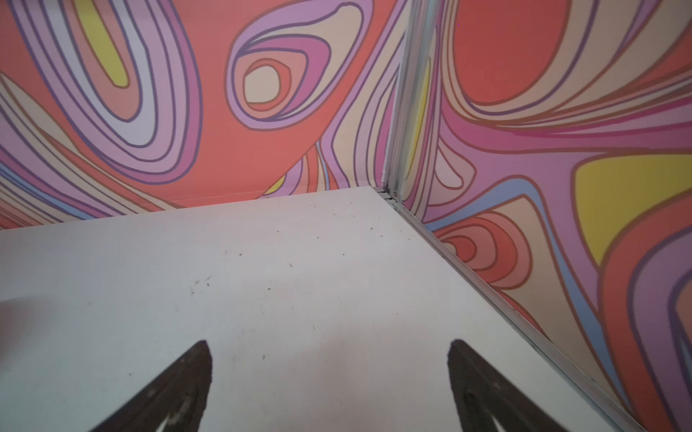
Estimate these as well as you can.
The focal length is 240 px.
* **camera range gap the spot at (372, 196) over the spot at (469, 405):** 39.7 cm
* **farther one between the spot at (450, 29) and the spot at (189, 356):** the spot at (450, 29)
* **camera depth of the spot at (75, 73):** 32.3 cm
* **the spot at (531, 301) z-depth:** 29.3 cm
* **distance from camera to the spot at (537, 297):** 28.6 cm
